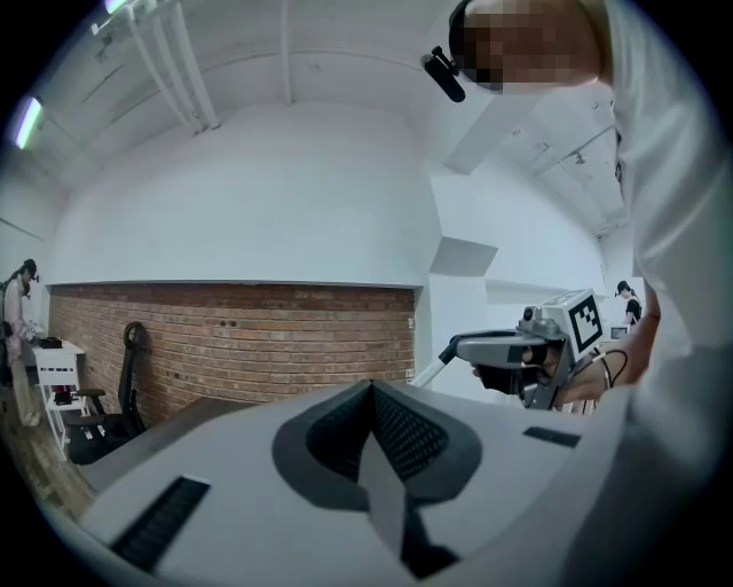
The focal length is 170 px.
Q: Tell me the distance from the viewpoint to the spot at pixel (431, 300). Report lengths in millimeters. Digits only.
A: 852
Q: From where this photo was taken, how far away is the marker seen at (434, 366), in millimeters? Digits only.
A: 224
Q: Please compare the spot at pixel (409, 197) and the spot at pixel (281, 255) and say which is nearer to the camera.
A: spot at pixel (281, 255)
